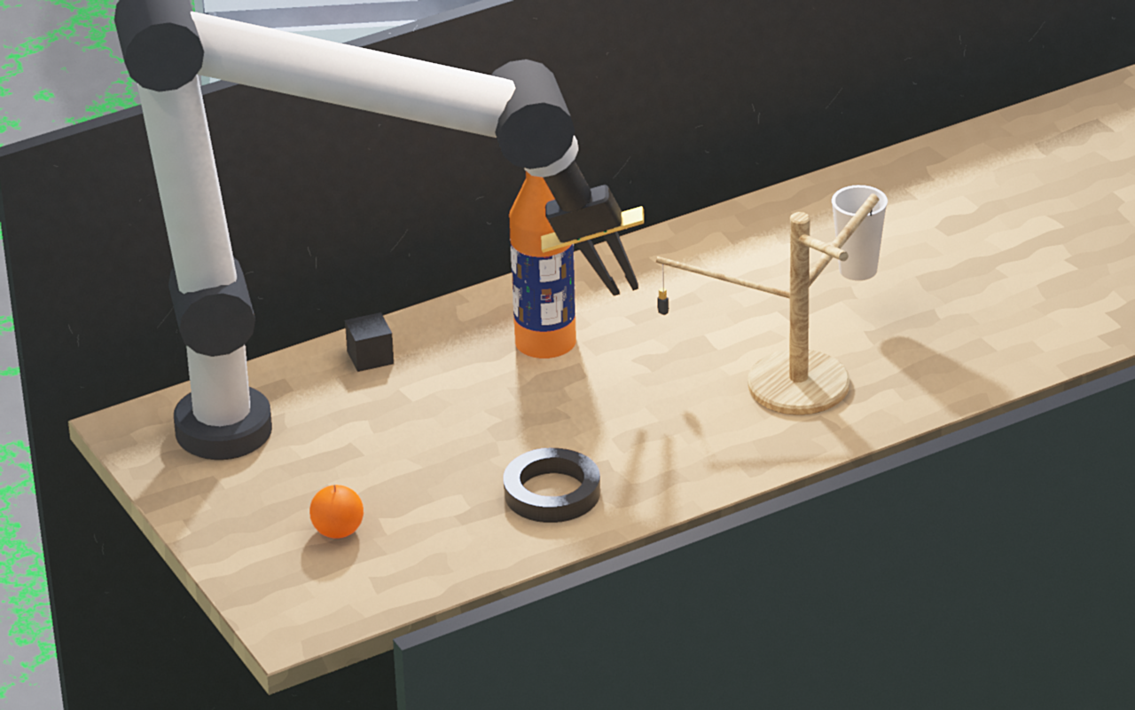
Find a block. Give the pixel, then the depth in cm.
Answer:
(369,342), 488.9 cm

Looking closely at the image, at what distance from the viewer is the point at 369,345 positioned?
4892mm

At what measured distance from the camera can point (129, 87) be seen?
7.04 metres

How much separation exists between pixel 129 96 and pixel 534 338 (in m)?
2.27

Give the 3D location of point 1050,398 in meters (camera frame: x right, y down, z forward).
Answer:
(0.516, 0.047, 4.302)

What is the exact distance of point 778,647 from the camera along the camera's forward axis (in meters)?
4.26

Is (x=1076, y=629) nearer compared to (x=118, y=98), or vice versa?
(x=1076, y=629)

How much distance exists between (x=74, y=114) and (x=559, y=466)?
8.087 feet

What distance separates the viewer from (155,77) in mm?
4460

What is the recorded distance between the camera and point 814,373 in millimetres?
4858

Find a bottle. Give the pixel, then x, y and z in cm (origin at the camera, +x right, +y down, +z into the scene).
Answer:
(540, 278), at (-3.3, -9.2, 485.2)

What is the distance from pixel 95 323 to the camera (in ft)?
16.17

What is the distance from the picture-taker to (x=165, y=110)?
450.6 centimetres

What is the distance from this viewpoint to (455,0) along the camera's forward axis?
6.44 meters

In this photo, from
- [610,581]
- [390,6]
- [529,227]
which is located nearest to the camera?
[610,581]

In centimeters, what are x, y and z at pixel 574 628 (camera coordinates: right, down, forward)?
(0.7, 27.8, 409.5)

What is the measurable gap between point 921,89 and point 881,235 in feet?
1.92

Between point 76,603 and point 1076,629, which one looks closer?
point 1076,629

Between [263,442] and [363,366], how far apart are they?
187mm
